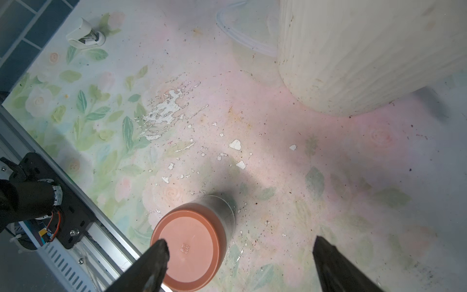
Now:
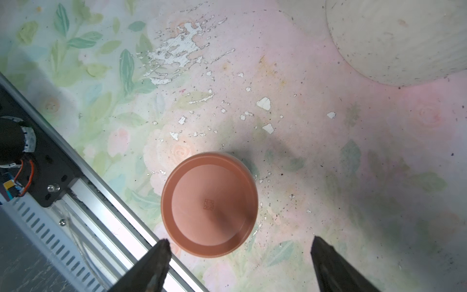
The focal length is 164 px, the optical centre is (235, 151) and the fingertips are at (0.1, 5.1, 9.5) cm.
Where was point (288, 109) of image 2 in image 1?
[255, 146]
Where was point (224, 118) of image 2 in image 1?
[204, 160]
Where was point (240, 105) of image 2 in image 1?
[216, 148]
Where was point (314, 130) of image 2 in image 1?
[280, 162]
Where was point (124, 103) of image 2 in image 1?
[127, 157]
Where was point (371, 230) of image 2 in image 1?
[344, 248]
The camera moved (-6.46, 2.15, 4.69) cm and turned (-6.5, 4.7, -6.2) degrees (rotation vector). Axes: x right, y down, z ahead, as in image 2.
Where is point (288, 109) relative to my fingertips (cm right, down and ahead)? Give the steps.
In image 1: (255, 146)
Lens distortion: small
Corrected for the turn = (255, 146) rotated by (6.5, -4.7, 6.2) degrees = (243, 129)
Shift in x = 243 − 288 = -45 px
Pixels from centre = 243 − 235 = 8 px
Depth = (focal length × move right − pixels from centre × move ahead) / shift = (164 × (-6.46) − 8 × 4.69) / (-45) = (-1059.44 − 37.52) / (-45) = -1096.96 / (-45) = 24.4 cm
Right of the camera ≈ 7.8 cm
Down from the camera ≈ -5.8 cm
Offset = (right, down, depth) − fingertips = (7.8, -5.8, 24.4) − (0.1, 5.1, 9.5) = (7.7, -10.9, 14.9) cm
Is that point where the fingertips would close? no
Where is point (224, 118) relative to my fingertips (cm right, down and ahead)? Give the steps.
In image 1: (204, 160)
Lens distortion: small
Corrected for the turn = (204, 160) rotated by (6.5, -4.7, 6.2) degrees = (190, 137)
Shift in x = 190 − 224 = -34 px
Pixels from centre = 190 − 235 = -45 px
Depth = (focal length × move right − pixels from centre × move ahead) / shift = (164 × (-6.46) − (-45) × 4.69) / (-34) = (-1059.44 − (-211.05)) / (-34) = -848.39 / (-34) = 25.0 cm
Right of the camera ≈ -1.7 cm
Down from the camera ≈ -4.6 cm
Offset = (right, down, depth) − fingertips = (-1.7, -4.6, 25.0) − (0.1, 5.1, 9.5) = (-1.8, -9.7, 15.5) cm
Is that point where the fingertips would close? no
